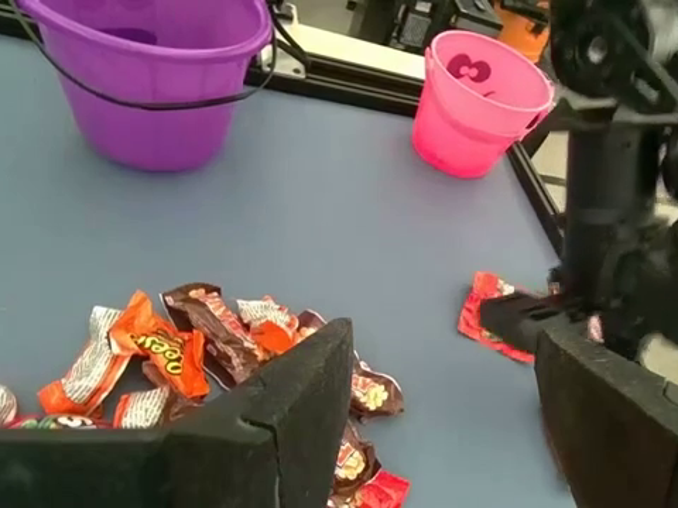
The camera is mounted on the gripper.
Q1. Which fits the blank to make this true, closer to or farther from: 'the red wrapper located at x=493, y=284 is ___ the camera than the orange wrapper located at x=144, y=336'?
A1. farther from

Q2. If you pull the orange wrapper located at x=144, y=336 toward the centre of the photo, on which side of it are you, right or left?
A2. right

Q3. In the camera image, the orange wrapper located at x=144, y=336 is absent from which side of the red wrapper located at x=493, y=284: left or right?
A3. right

